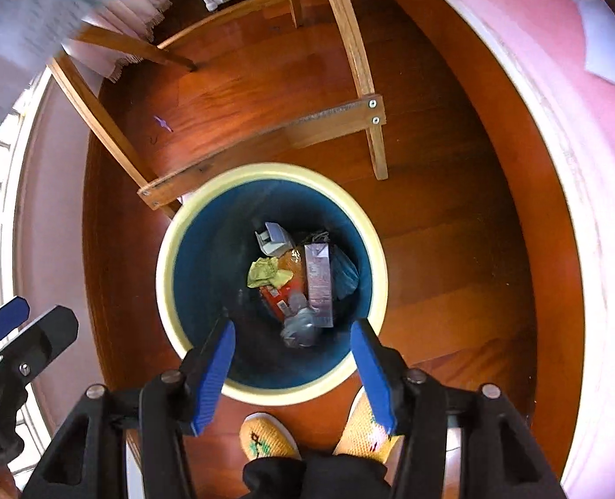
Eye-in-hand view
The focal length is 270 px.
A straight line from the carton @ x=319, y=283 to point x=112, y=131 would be 402 millimetres long.
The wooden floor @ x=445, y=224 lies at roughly 432 millimetres from the camera.
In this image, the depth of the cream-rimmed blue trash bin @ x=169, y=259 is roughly 261 millimetres.
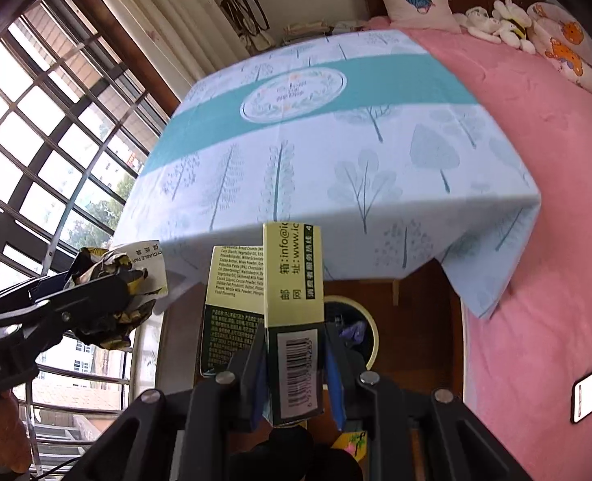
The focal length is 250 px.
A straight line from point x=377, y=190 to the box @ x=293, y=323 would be 181 millimetres long.
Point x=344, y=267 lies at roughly 346 millimetres from the camera.
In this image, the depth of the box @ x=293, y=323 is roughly 103 millimetres.
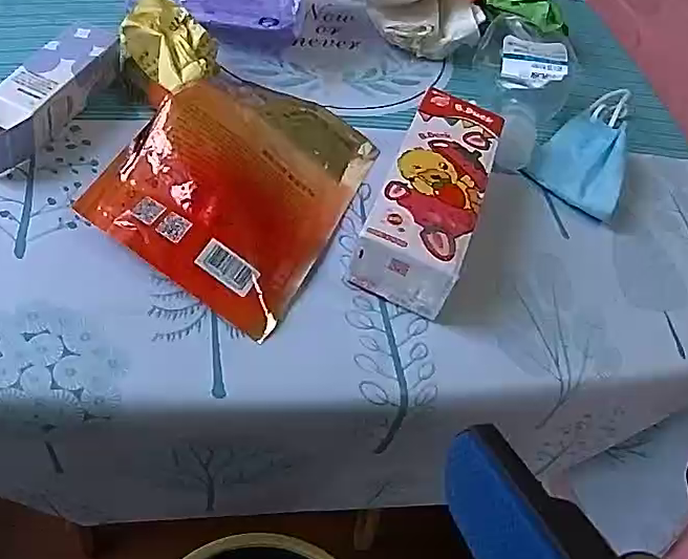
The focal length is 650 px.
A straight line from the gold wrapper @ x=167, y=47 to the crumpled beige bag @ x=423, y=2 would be 200 millimetres long.
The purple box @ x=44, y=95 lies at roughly 317 millimetres from the camera.
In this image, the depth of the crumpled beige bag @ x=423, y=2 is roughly 442 millimetres.
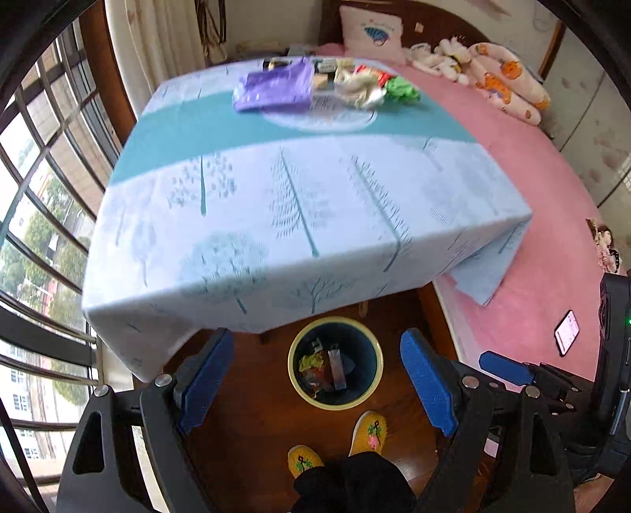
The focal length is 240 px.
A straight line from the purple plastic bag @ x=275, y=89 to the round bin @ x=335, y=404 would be 654 millimetres long.
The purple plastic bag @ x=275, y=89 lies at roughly 301 millimetres from the camera.
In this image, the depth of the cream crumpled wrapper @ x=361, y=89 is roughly 321 millimetres.
